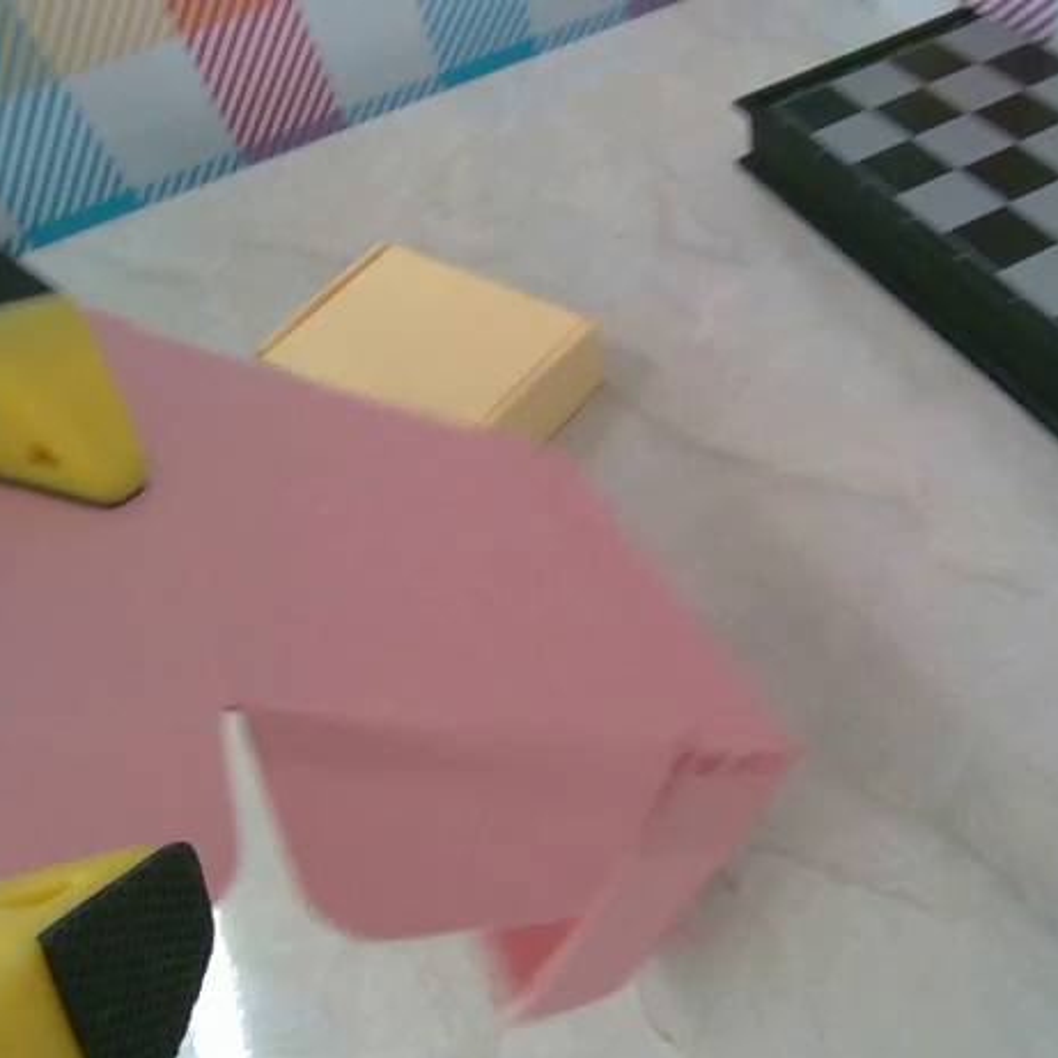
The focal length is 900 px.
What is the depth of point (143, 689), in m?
0.134
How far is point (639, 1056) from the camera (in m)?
0.297
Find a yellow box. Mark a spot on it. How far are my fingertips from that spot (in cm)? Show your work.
Where the fingertips would meet: pixel (644, 894), depth ≈ 9.3 cm
Yellow box: pixel (407, 331), depth ≈ 46.6 cm
Forward = object depth - fingertip depth = 46.6 - 9.3 = 37.3 cm
Right of the fingertips ≈ -11.6 cm
Down from the fingertips ≈ -15.0 cm
Straight-line distance = √(forward² + right² + down²) = √(37.3² + (-11.6)² + (-15.0)²) = 41.8 cm
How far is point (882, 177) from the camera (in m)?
0.487
